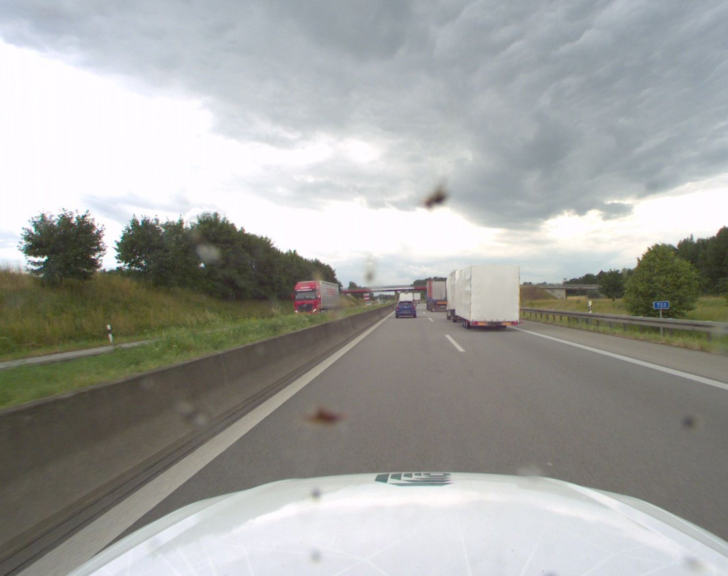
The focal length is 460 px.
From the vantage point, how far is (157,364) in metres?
5.62

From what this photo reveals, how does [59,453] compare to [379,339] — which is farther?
[379,339]

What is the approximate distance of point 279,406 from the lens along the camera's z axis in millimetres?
6772

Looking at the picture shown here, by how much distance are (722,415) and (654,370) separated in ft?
11.8

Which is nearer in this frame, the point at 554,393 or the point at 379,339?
the point at 554,393

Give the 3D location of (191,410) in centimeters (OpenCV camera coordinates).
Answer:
(-199, 143, 559)

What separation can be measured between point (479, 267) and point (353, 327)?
617cm

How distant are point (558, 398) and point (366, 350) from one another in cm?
783

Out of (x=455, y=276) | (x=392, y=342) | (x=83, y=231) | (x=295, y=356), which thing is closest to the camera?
(x=295, y=356)

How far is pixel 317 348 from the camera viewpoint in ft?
41.5

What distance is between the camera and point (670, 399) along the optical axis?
20.3 ft

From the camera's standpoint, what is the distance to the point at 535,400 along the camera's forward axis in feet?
21.1

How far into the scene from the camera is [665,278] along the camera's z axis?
3326cm

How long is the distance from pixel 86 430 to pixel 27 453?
588 mm

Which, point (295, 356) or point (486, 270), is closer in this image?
point (295, 356)

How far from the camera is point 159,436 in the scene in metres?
4.82

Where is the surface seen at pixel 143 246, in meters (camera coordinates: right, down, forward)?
(-19.63, -3.64, 43.96)

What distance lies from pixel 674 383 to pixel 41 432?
27.8 ft

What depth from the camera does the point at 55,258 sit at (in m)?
32.5

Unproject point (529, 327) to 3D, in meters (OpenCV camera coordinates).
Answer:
(8.19, 1.90, 21.89)

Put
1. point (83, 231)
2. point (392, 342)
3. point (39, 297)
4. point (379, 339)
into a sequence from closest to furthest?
point (392, 342) → point (379, 339) → point (39, 297) → point (83, 231)

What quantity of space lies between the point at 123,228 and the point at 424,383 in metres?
43.6

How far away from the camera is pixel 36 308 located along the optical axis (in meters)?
28.5
